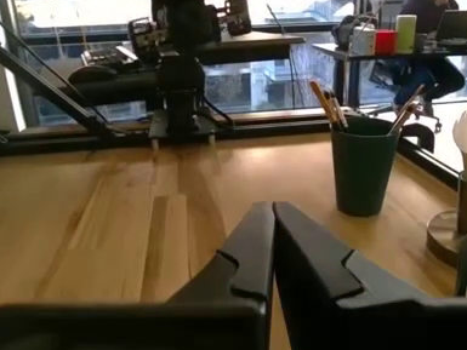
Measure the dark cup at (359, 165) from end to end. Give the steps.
Physical span ~ 12.3 cm
Endpoints: (351, 215), (367, 117)
Span in the image = sqrt((367 - 351)**2 + (215 - 117)**2) = 99 px
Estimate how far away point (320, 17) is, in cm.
360.4
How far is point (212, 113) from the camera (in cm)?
82.3
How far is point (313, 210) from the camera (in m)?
0.499
